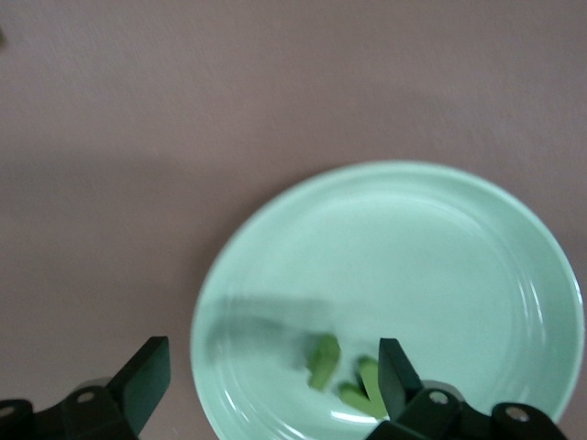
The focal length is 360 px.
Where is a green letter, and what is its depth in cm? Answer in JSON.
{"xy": [323, 360], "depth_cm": 19.4}
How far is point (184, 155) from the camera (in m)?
0.184
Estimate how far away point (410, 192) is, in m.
0.176
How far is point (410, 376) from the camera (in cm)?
11.9
